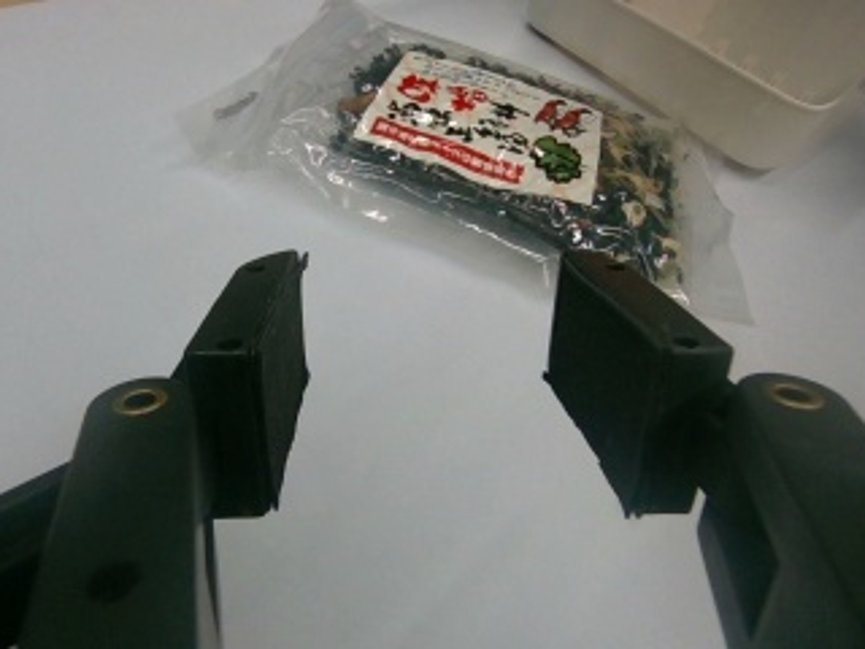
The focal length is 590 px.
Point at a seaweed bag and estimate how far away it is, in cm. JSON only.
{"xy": [417, 125], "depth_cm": 30.1}
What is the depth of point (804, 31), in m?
0.42
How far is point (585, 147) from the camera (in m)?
0.30
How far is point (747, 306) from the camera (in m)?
0.30
